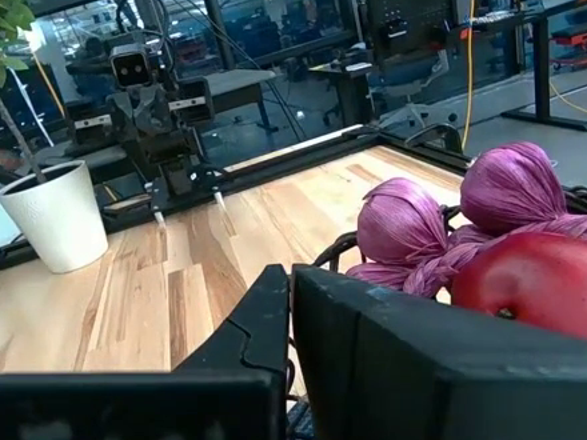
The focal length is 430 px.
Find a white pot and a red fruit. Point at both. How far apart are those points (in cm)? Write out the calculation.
White pot: at (51, 208), depth ≈ 59.1 cm
Red fruit: at (550, 280), depth ≈ 16.3 cm
Gap in the image plane ≈ 38.9 cm
Depth gap = 59.1 − 16.3 = 42.8 cm
Total distance = √(gap in the image plane² + depth gap²) = √(38.9² + 42.8²) = 57.8 cm
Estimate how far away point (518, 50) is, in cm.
394.4
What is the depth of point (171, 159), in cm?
74.3
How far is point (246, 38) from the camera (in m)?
3.88
